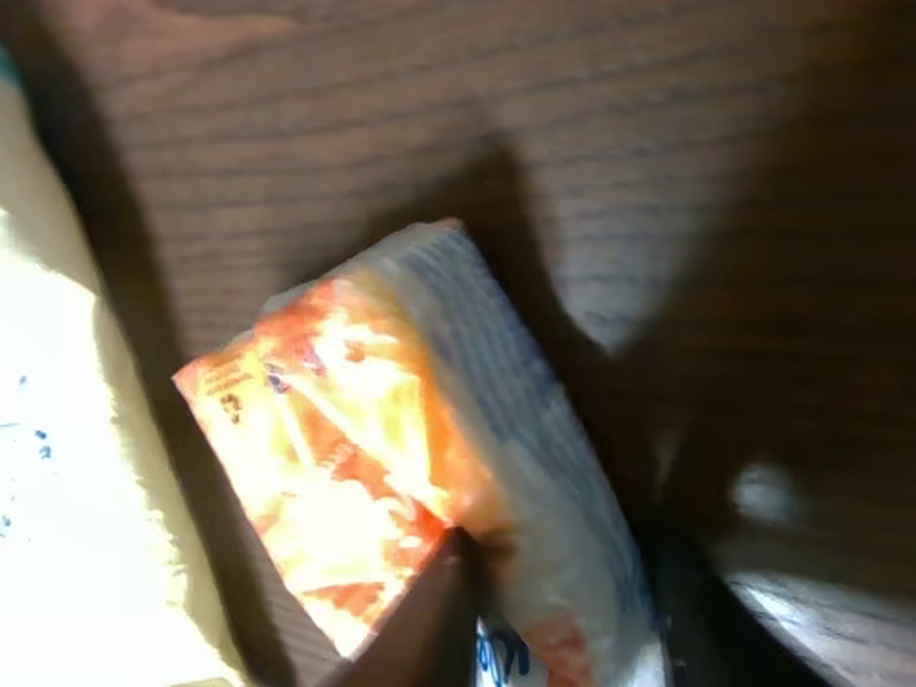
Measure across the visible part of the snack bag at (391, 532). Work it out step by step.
Real span ≈ 5.3 cm
Edge pixels: (289, 588), (580, 430)
Span in pixels = √((580 - 289)² + (588 - 430)²) = 331 px
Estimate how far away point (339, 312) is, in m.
0.079
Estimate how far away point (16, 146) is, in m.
0.119
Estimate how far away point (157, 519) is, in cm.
13.4
